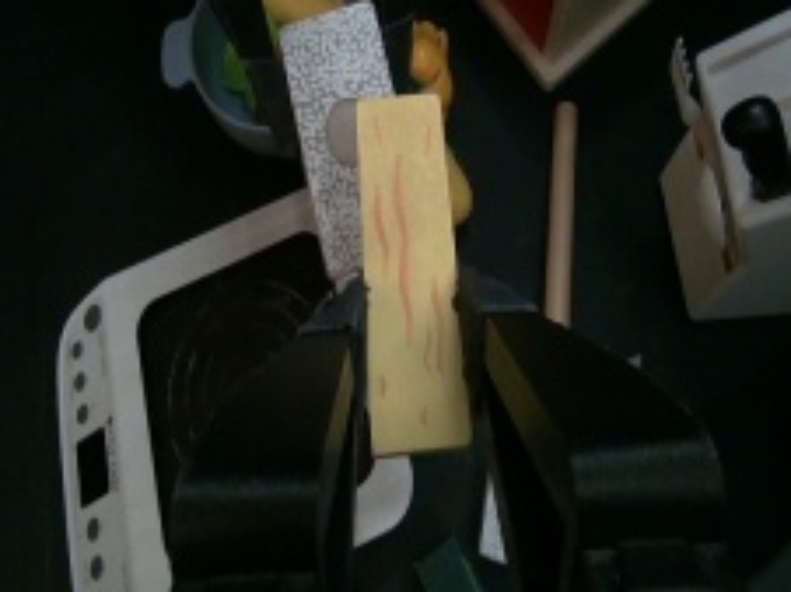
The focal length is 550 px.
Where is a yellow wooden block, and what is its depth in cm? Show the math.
Location: (414, 355)
Opposite edges: (365, 277), (456, 270)
Span in pixels = √((456 - 365)² + (277 - 270)²) = 91 px
True span ≈ 2.3 cm
Depth = focal length · true span / span in pixels = 550 · 2.3 / 91 = 13.9 cm
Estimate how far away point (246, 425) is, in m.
0.086
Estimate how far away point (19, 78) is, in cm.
46.9
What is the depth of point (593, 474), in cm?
7.3
